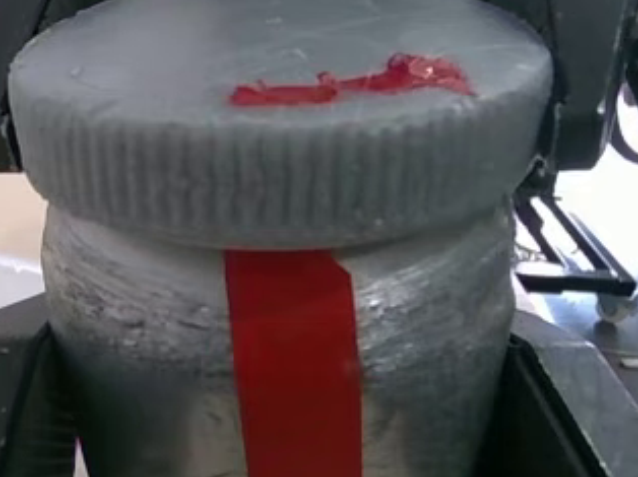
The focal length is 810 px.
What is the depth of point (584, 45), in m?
0.074
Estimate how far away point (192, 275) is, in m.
0.064
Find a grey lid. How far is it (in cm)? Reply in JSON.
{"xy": [131, 134], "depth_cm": 6.0}
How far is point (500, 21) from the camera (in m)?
0.079
